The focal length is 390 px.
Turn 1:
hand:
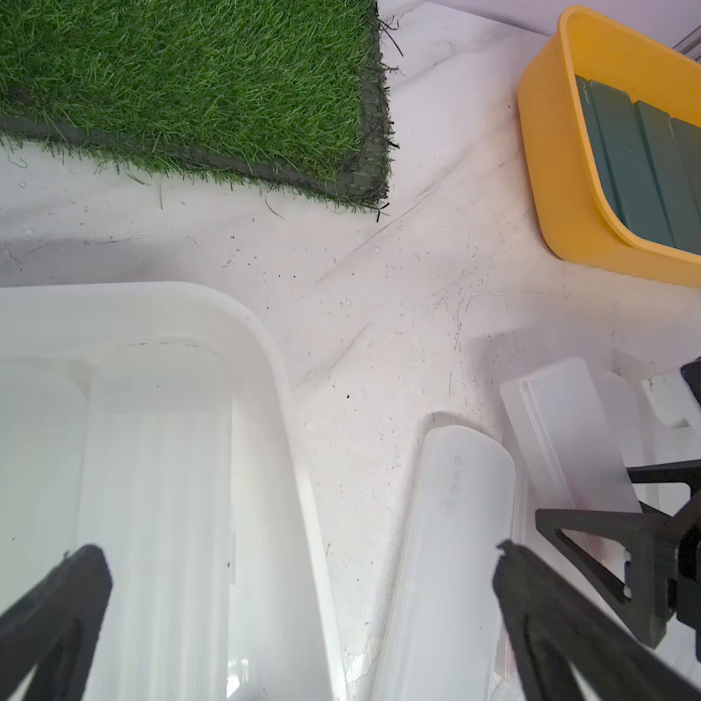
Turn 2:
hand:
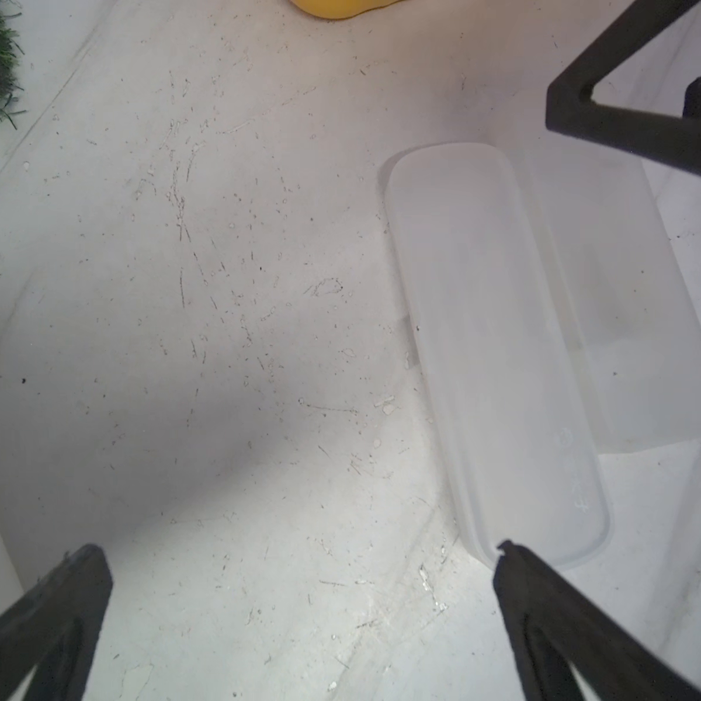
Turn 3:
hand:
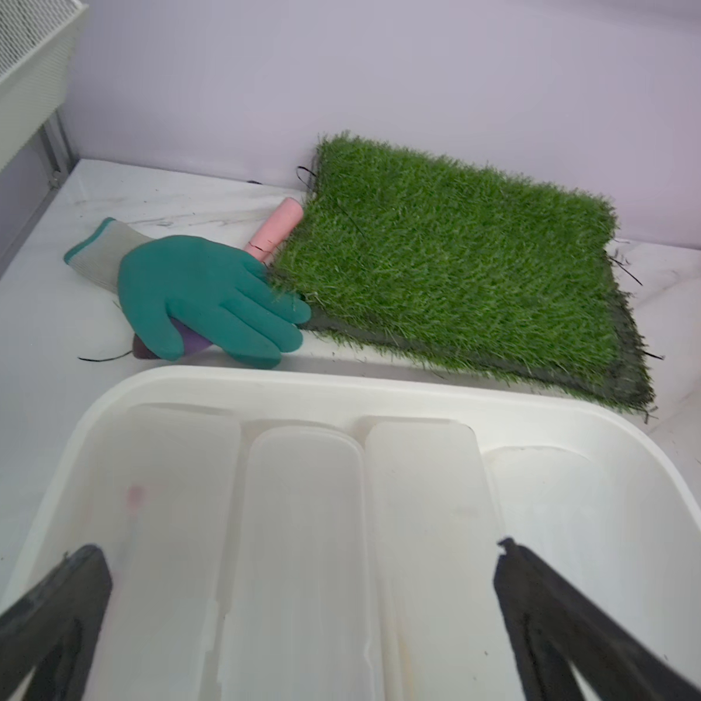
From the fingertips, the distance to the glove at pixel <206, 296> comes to 0.27 m.
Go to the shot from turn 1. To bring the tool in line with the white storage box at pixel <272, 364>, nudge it left.
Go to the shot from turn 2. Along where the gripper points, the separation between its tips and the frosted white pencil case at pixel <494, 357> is 0.13 m.
